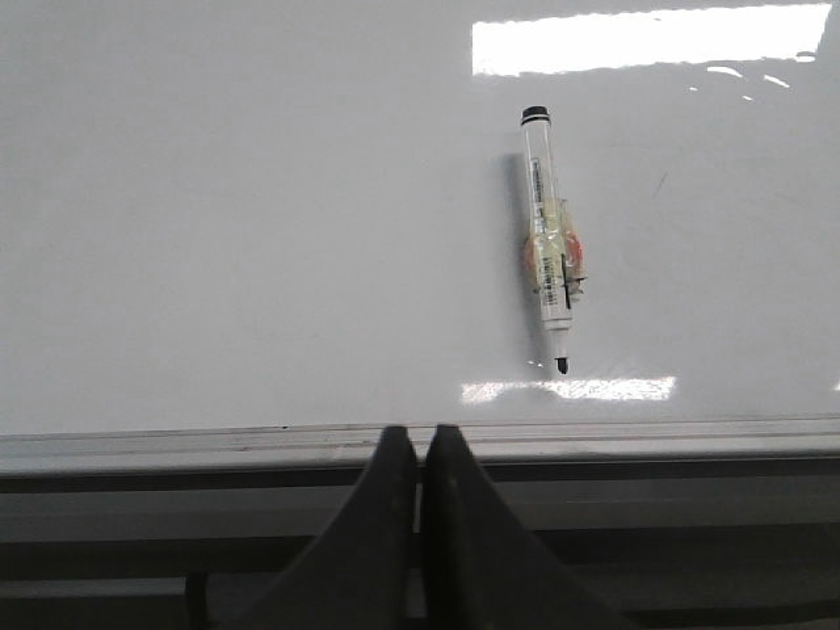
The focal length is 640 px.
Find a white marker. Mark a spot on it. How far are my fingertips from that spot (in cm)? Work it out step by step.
Where the fingertips would meet: pixel (418, 472), depth ≈ 11.6 cm
White marker: pixel (558, 256), depth ≈ 32.1 cm
Ahead = object depth - fingertip depth = 32.1 - 11.6 = 20.5 cm
Right of the fingertips ≈ 6.9 cm
Down from the fingertips ≈ -4.9 cm
Straight-line distance = sqrt(ahead^2 + right^2 + down^2) = sqrt(20.5^2 + 6.9^2 + (-4.9)^2) = 22.2 cm
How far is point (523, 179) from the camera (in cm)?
35.5
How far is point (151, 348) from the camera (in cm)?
33.1
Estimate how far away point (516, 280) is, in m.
0.342
